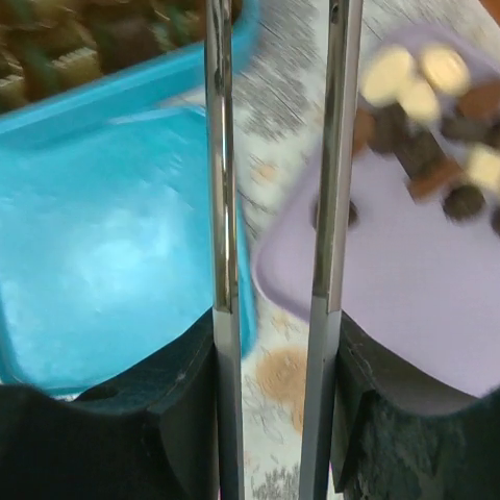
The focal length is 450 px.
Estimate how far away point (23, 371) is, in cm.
32.4
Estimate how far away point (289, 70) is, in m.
0.31
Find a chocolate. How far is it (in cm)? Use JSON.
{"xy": [464, 202], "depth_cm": 31.3}
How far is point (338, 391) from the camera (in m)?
0.10
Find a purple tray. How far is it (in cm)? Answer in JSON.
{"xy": [454, 297], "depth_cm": 34.0}
